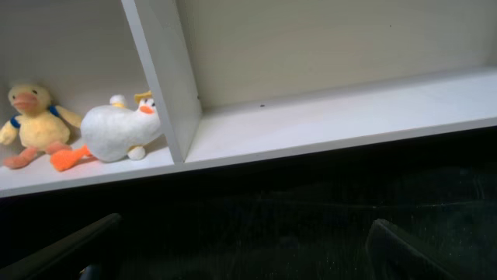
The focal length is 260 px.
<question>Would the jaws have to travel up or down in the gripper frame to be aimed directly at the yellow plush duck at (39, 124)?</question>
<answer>down</answer>
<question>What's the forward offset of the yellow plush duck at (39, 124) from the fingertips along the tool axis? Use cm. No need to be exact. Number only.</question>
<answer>28</answer>
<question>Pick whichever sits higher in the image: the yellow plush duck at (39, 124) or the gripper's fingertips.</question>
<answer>the yellow plush duck at (39, 124)</answer>
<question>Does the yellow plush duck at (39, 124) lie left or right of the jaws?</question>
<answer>left</answer>
